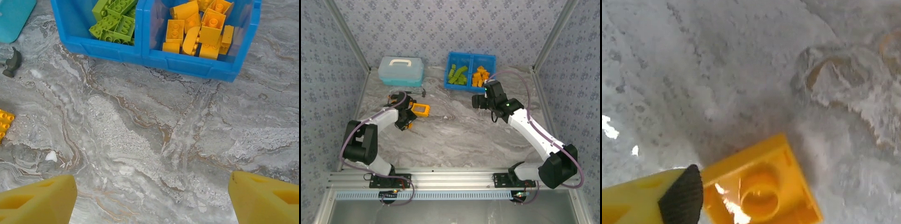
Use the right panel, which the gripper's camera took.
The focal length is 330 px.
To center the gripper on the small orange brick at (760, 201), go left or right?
Aligning the TCP with the small orange brick at (760, 201) requires a shift to the left.

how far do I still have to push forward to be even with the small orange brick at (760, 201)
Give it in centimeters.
Along the tool axis, the small orange brick at (760, 201) sits beyond the tool tip by 0.7 cm.

